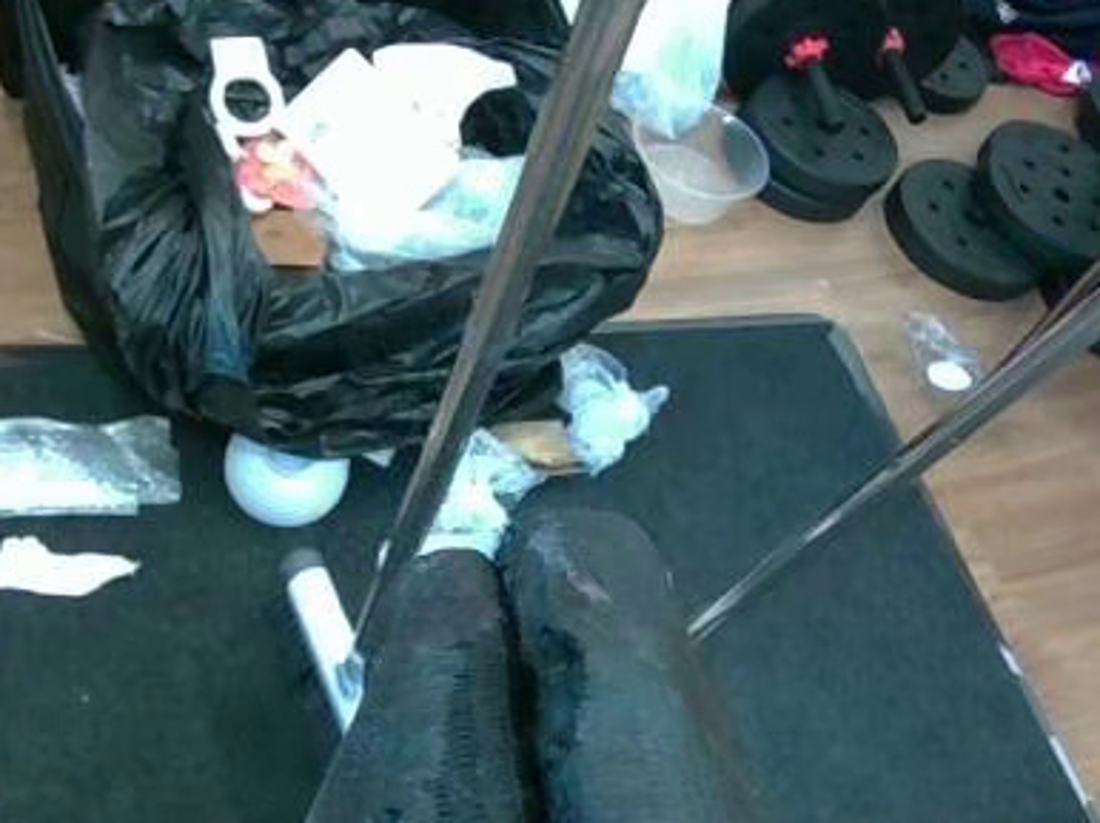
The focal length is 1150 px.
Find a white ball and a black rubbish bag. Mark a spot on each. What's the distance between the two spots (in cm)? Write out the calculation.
White ball: at (289, 491), depth ≈ 89.7 cm
Black rubbish bag: at (326, 363), depth ≈ 87.4 cm
Gap across the image ≈ 10.4 cm
Depth gap = 89.7 - 87.4 = 2.3 cm
Straight-line distance = √(gap across the image² + depth gap²) = √(10.4² + 2.3²) = 10.7 cm
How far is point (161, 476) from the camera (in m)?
0.913
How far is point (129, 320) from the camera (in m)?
0.791
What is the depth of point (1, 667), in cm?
81.2
